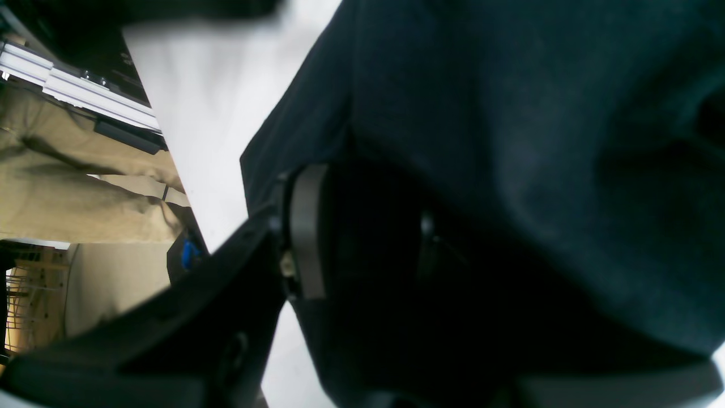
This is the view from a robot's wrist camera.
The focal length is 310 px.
Guess how far pixel x=205, y=94 is from the lens. Say it as you would aloud.
twenty-six centimetres
Guess how far pixel x=178, y=91 is from the lens. Say it as you would aloud.
twenty-nine centimetres
Guess how far pixel x=98, y=227 is from the lens. Say it as you would aloud.
eighty-five centimetres
Guess how far pixel x=204, y=198 is from the lens. Say it as you would aloud.
twenty-three centimetres
